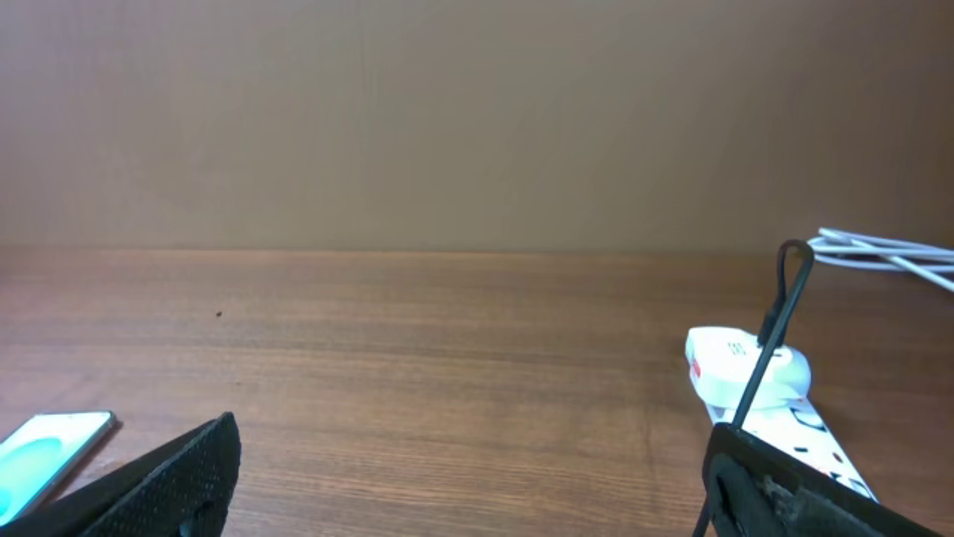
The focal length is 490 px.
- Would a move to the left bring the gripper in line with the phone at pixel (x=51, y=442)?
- Yes
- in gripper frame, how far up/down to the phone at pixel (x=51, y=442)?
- Down: 0.188 m
